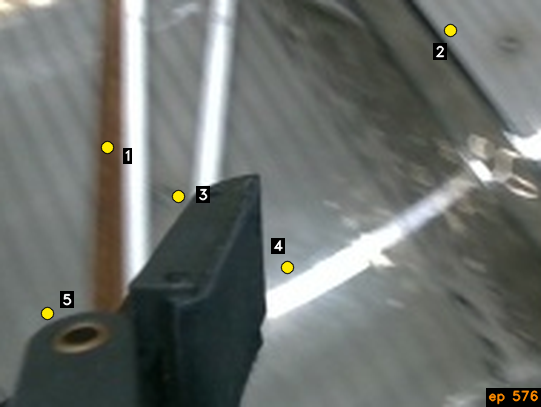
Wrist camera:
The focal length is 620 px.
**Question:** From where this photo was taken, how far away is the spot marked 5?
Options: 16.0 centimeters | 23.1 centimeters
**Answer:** 23.1 centimeters

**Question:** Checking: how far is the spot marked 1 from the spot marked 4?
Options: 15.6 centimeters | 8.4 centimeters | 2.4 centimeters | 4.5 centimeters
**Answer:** 8.4 centimeters

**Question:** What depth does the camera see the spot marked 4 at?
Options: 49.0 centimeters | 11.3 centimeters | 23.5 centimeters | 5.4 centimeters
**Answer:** 23.5 centimeters

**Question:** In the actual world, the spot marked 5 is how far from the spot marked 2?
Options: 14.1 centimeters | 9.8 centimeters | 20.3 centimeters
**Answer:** 20.3 centimeters

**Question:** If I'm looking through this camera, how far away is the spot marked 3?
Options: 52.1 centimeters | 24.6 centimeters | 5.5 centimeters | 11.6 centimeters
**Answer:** 24.6 centimeters

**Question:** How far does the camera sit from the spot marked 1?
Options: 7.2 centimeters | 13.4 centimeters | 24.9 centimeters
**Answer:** 24.9 centimeters

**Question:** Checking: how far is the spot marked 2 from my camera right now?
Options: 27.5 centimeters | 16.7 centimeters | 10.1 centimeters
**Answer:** 27.5 centimeters

